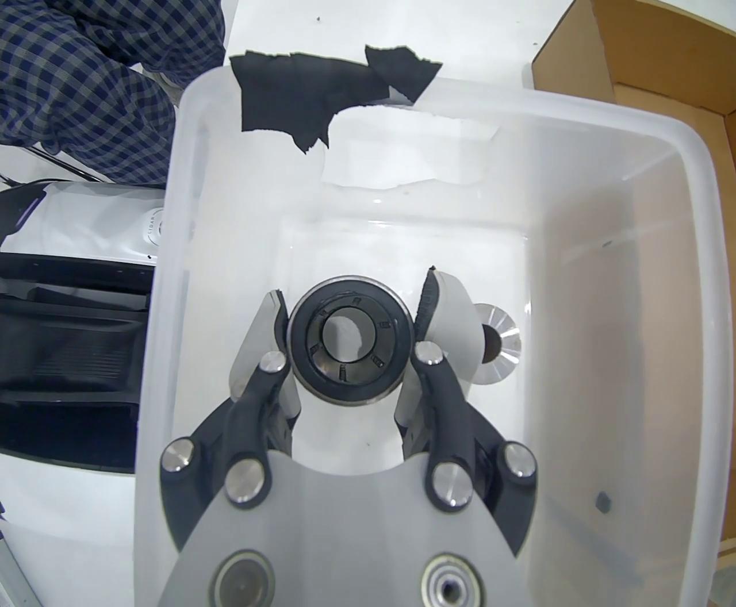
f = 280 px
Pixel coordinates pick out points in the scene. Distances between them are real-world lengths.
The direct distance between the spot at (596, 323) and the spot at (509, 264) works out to six centimetres.
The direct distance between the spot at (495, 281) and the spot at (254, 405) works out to seventeen centimetres.
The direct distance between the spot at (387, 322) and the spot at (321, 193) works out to nine centimetres.
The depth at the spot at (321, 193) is sixteen centimetres.
